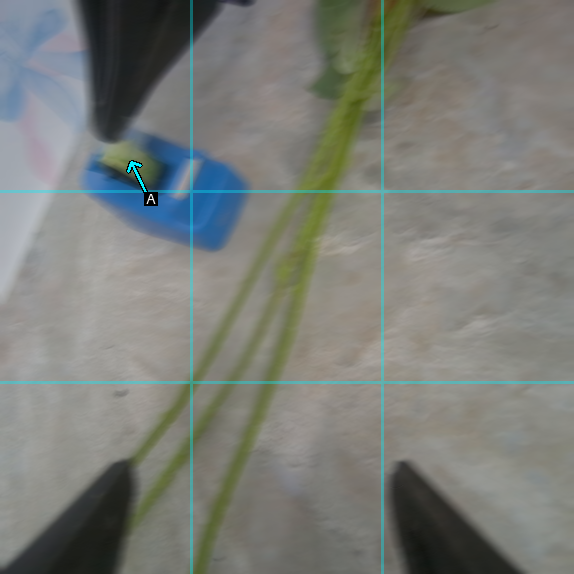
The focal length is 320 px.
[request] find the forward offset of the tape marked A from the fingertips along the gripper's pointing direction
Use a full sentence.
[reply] The along-axis distance from the fingertips to the tape marked A works out to 159 mm.
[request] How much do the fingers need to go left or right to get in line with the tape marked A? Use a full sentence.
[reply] The TCP must translate sideways to align with the tape marked A, by 85 mm to the left.
